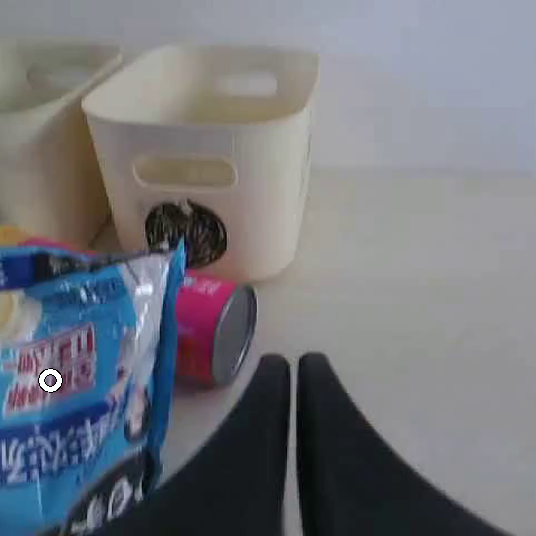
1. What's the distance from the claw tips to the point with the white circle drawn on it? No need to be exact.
6 inches away.
